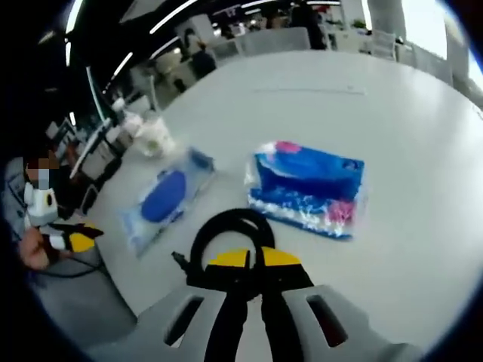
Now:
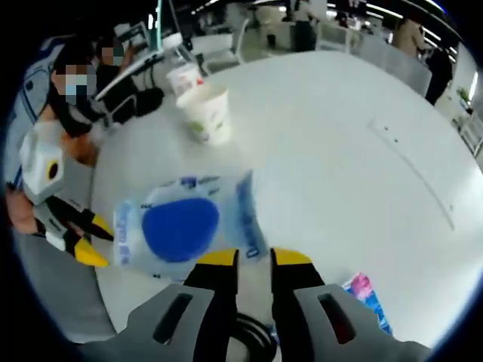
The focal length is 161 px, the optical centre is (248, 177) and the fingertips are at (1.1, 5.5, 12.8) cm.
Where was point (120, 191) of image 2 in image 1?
[118, 211]
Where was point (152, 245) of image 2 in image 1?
[151, 217]
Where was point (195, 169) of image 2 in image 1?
[162, 167]
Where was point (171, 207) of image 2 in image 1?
[157, 191]
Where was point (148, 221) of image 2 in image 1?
[145, 209]
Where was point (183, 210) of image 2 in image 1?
[164, 186]
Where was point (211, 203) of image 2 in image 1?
[178, 170]
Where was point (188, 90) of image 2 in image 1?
[139, 129]
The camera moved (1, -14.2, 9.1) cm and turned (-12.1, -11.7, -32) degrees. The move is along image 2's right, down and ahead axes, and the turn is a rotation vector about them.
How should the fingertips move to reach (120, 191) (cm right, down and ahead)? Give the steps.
Match in image 1: (118, 211)
Lens distortion: too large to triangulate
Depth ≈ 22.1 cm
Right of the camera ≈ -23.2 cm
Down from the camera ≈ 2.6 cm
Offset = (right, down, depth) - fingertips = (-23.2, 2.6, 22.1) - (1.1, 5.5, 12.8) = (-24.3, -2.9, 9.3) cm
Between the fingers? no
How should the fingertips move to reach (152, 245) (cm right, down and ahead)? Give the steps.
Match in image 1: (151, 217)
Lens distortion: too large to triangulate
Depth ≈ 15.4 cm
Right of the camera ≈ -11.6 cm
Down from the camera ≈ 8.2 cm
Offset = (right, down, depth) - fingertips = (-11.6, 8.2, 15.4) - (1.1, 5.5, 12.8) = (-12.7, 2.7, 2.6) cm
Between the fingers? no
